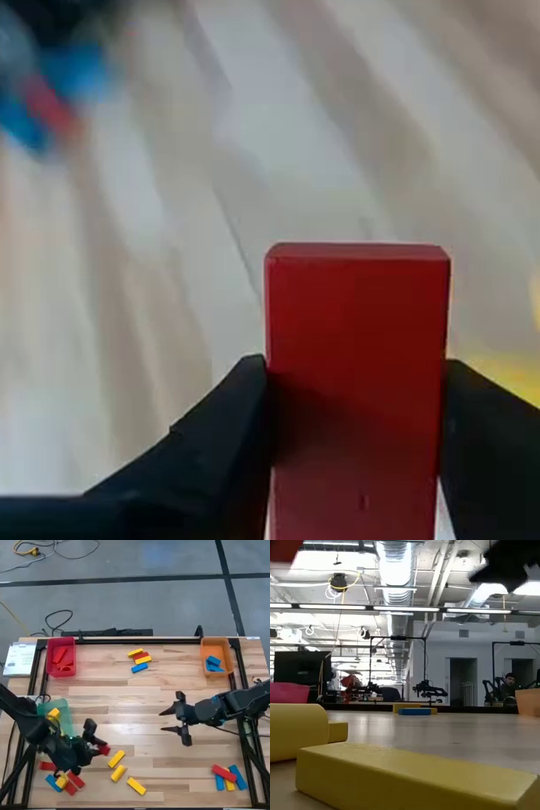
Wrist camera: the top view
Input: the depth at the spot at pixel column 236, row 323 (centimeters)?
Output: Roughly 34.9 cm.
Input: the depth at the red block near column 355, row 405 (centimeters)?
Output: Roughly 9.4 cm.
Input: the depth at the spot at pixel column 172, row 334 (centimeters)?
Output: Roughly 37.5 cm.
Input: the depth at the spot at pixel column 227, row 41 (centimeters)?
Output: Roughly 46.3 cm.
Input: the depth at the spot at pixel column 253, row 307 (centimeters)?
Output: Roughly 34.6 cm.
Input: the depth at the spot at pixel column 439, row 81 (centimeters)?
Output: Roughly 33.5 cm.
